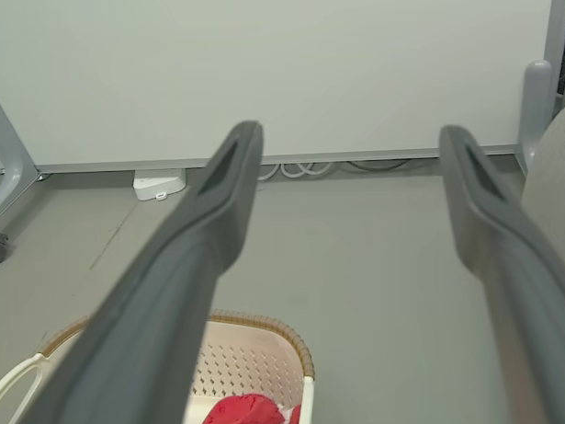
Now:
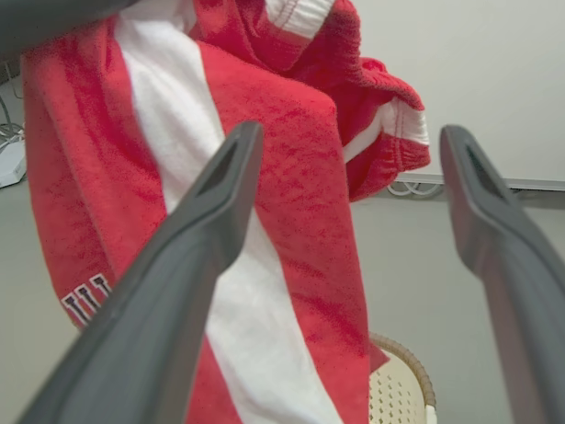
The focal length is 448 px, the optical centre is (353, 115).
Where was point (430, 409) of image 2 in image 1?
[308, 380]
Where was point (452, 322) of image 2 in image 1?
[345, 294]
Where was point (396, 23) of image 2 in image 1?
[269, 2]
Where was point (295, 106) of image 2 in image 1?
moved
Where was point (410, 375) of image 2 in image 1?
[288, 348]
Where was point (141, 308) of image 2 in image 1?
on the gripper
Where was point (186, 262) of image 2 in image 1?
on the gripper
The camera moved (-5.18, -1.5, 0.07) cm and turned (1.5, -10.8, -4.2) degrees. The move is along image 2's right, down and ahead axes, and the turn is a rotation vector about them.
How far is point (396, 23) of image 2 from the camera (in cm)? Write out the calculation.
In image 1: (269, 2)
Lens distortion: small
Corrected for the turn = (269, 2) rotated by (-1.5, 10.8, 4.2) degrees = (362, 13)
Disparity in x = 362 - 396 = -34 px
Pixels from centre = 362 - 353 = 9 px
Depth = (focal length · move right - pixels from centre · move ahead) / disparity = (448 · (-5.18) - 9 · 0.07) / (-34) = (-2320.64 - 0.63) / (-34) = -2321.27 / (-34) = 68.3 cm
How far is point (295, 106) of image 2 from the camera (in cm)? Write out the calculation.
In image 1: it moved, so can't triangulate
Estimated depth ≈ 13.7 cm
